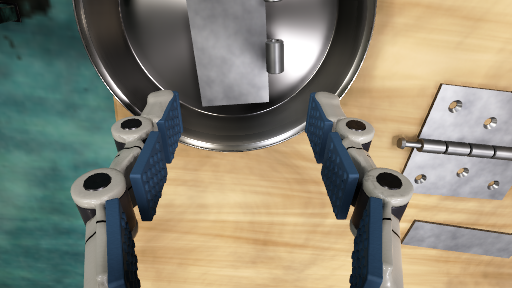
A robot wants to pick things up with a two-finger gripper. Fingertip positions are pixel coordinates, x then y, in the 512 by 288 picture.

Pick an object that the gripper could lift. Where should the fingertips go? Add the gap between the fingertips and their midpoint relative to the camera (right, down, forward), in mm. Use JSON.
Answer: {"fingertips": [[246, 55], [299, 53]], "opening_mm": 32, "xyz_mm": [11, -55, 188]}

